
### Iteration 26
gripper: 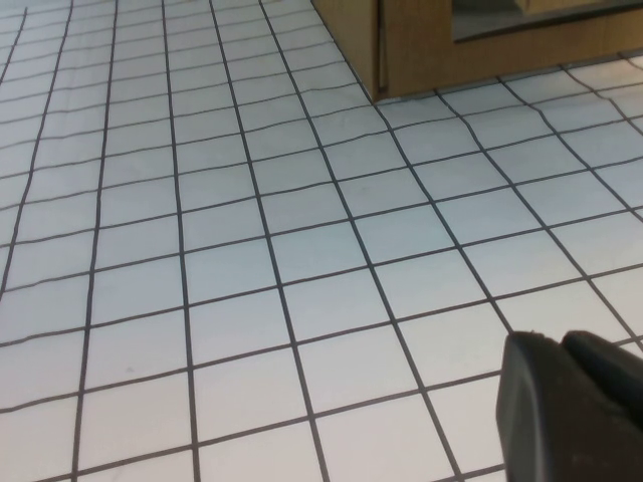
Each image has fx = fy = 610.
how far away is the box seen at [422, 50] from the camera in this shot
0.390 metres.

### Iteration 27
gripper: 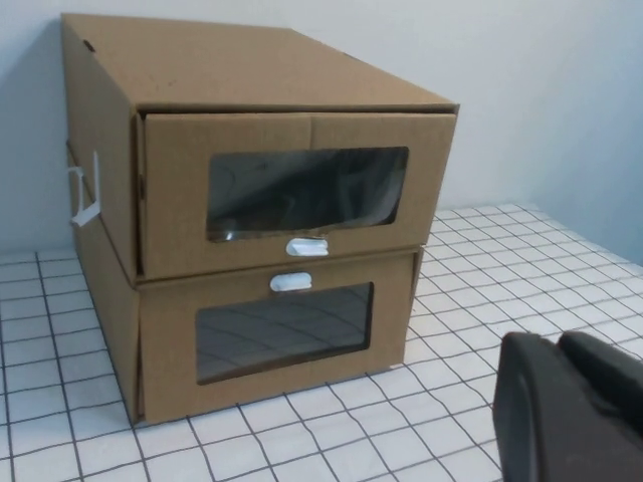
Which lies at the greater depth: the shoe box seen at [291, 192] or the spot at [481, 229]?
The spot at [481, 229].
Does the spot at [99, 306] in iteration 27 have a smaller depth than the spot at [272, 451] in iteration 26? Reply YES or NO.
NO.
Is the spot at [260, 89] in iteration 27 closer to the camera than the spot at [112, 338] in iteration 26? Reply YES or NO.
NO.
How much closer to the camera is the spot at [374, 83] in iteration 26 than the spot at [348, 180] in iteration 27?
0.083 metres.
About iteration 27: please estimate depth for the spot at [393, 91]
0.517 metres.
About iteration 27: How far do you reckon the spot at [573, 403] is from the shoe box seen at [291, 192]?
0.393 metres.
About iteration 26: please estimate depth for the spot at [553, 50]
0.412 metres.
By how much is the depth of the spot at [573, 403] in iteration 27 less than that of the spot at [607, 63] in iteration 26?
0.334 metres.
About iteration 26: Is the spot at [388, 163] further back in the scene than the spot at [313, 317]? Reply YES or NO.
YES.
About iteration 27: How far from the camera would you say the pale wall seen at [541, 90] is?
0.984 metres.
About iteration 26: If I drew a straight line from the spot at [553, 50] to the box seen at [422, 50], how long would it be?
0.094 metres.
